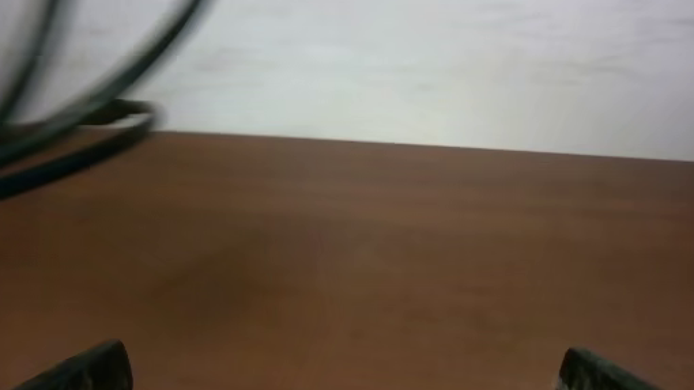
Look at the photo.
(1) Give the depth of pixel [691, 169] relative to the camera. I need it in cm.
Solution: 57.3 centimeters.
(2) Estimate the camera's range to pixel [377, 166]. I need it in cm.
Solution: 62.8 centimeters.
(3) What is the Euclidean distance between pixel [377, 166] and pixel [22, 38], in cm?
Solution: 54.4 centimeters.
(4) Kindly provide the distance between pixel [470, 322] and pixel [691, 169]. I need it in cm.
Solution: 38.0 centimeters.
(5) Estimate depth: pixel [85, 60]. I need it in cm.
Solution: 64.8 centimeters.
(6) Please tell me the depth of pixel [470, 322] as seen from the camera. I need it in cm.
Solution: 45.9 centimeters.
